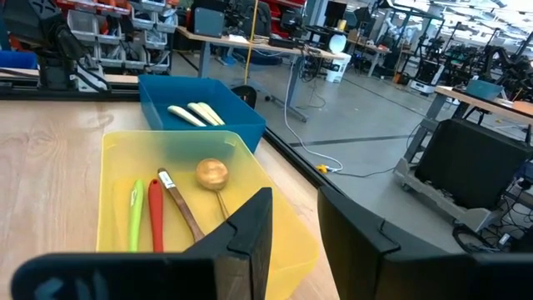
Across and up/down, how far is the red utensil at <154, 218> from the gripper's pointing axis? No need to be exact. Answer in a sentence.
You'd move 0.15 metres left and 0.13 metres down.
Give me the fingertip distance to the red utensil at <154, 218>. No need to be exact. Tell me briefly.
0.26 metres away.
